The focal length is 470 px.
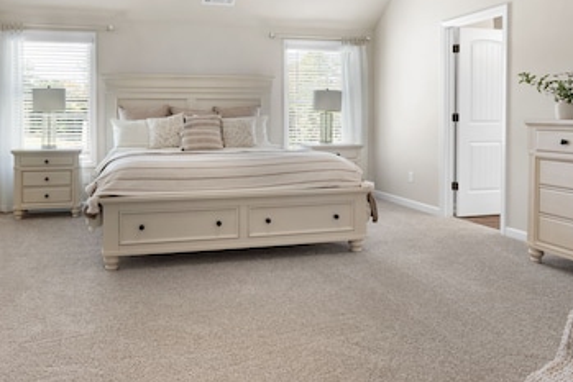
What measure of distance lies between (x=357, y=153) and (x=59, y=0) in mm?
3842

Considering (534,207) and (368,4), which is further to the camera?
(368,4)

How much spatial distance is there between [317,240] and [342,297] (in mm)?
850

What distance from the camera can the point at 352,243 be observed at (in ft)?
12.8

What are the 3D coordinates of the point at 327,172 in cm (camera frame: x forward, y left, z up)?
(374, -30, 16)

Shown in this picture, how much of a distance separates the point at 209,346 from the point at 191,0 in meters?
4.18

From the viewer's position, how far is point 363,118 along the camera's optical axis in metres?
6.23

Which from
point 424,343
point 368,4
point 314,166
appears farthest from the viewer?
point 368,4

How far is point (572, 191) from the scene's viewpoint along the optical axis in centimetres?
343

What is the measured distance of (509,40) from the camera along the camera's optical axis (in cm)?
427

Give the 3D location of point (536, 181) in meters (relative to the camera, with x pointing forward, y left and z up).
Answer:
(3.70, -1.78, 0.10)

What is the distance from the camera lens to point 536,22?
4.02 meters

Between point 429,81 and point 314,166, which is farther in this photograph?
point 429,81

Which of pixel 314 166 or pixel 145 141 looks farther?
pixel 145 141

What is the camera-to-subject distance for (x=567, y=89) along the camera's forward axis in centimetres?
354

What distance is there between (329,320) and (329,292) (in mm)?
391

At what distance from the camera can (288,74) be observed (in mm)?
5996

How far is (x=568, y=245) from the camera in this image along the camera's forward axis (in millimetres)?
3497

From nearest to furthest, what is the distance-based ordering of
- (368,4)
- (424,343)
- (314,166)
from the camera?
(424,343), (314,166), (368,4)

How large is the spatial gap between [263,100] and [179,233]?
2.85 metres

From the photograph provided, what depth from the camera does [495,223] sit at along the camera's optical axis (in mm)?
5096

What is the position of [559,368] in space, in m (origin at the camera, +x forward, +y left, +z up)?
(1.23, -0.61, -0.39)

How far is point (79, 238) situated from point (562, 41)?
4.27 m
